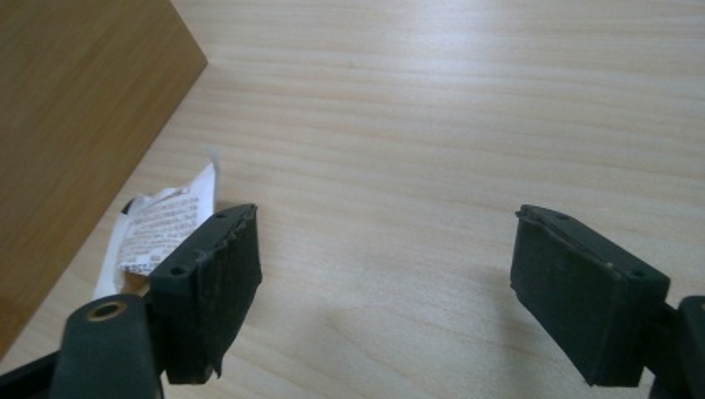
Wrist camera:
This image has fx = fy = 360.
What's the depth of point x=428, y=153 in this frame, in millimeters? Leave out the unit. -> 147
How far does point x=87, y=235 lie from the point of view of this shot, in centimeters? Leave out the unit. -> 15.4
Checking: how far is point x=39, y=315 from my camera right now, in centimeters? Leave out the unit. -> 14.1
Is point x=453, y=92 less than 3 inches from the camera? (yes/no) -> No
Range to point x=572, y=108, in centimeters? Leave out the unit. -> 14.6
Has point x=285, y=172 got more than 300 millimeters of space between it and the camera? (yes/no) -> No
